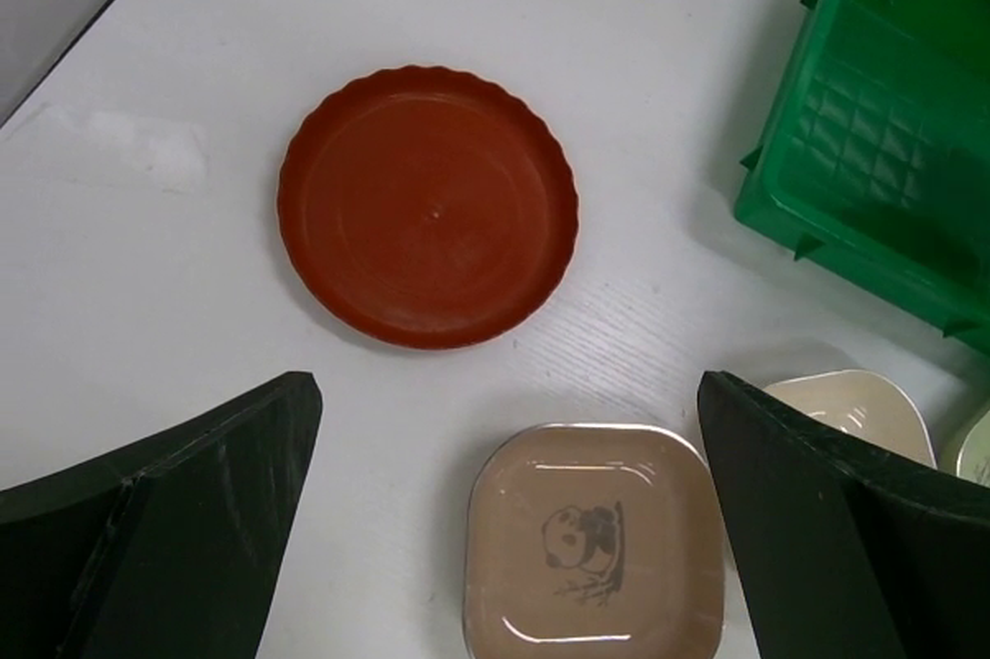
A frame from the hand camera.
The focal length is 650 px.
Direction check: does moving the round red plate at (430, 199) to the pinkish-brown plate at (594, 584) mean going left or right in the image?
Answer: right
Which way does the pinkish-brown plate at (594, 584) have to go in the picture to reach the round red plate at (430, 199)? Up or down?
Answer: up
Would going 1 centimetre forward take the gripper's fingertips beyond the pinkish-brown plate at (594, 584)? Write 1 for yes and 0 for no.
Answer: 0
